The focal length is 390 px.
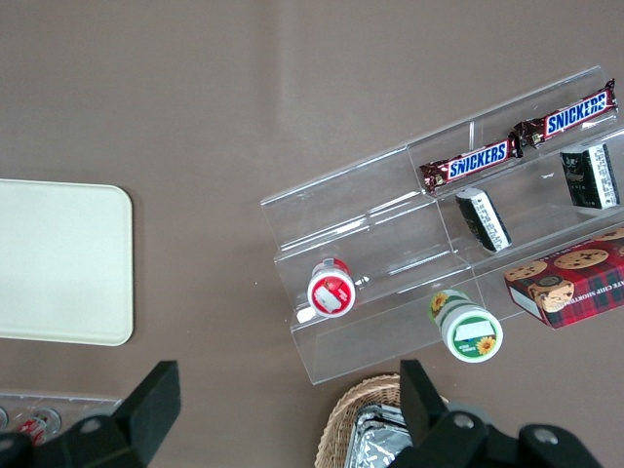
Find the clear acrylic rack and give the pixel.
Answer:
(390, 283)

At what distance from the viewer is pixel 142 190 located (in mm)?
591

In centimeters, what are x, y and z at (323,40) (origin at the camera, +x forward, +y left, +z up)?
(54.3, -0.7, 26.7)

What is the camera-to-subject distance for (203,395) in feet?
2.073

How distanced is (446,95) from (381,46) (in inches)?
4.46

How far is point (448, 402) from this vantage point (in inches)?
24.21

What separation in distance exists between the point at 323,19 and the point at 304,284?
377 millimetres

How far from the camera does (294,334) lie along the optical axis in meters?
0.547

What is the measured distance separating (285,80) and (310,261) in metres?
0.265

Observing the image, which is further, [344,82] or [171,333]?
[171,333]

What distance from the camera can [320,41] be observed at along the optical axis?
54.3 centimetres

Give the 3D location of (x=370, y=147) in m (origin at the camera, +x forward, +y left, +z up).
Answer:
(0.562, -0.076, 0.121)

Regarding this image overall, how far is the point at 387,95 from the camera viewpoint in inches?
21.73

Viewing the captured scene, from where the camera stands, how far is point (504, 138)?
500 mm

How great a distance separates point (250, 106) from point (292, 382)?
0.432 m

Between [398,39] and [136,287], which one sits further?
[136,287]

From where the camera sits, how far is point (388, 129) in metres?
0.557

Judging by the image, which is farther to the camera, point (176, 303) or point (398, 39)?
point (176, 303)
